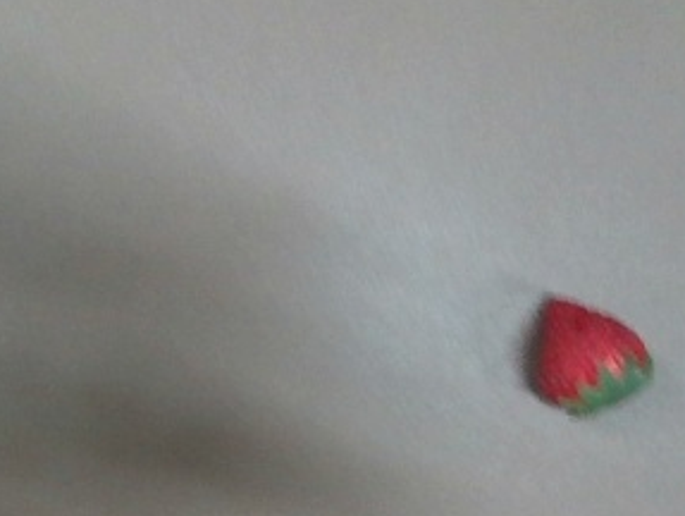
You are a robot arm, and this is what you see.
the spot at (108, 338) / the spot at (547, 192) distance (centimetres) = 14.0
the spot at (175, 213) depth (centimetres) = 27.8
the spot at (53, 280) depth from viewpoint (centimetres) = 27.6
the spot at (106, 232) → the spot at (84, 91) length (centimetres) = 4.1
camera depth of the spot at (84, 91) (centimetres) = 27.7
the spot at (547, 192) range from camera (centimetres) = 28.6
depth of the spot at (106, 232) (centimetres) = 27.7
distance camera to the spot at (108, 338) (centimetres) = 27.7
